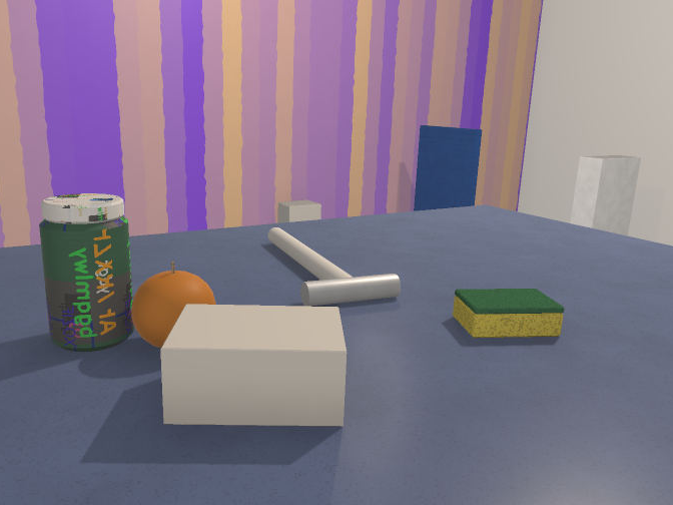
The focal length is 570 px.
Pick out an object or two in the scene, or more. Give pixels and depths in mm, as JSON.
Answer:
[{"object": "box", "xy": [254, 366], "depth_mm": 373}, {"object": "hammer", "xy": [341, 280], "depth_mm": 623}, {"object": "sponge", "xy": [507, 313], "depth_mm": 546}, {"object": "jar", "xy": [86, 271], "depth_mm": 460}]

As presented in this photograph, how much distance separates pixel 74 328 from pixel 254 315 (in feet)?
0.534

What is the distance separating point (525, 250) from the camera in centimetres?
89.4

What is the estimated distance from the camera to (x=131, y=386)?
429 millimetres

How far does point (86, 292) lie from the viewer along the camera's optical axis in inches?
18.28

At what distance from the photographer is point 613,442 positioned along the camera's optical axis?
0.387m

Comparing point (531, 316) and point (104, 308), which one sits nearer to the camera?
point (104, 308)

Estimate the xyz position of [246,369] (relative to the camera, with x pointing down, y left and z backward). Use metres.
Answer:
(0.077, 0.059, -0.374)

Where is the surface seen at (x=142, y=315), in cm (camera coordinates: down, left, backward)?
(5.2, 16.0, -46.6)

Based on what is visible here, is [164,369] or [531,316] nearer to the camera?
[164,369]

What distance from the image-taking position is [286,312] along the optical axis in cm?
43.9

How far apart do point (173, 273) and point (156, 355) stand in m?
0.071

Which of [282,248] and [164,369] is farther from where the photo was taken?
[282,248]

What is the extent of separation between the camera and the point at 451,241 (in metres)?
0.934

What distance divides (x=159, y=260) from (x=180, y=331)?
0.395 meters

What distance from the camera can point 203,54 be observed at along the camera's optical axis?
9.037 feet

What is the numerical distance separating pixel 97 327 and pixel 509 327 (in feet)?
1.225

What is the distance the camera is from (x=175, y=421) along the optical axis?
38.0 centimetres
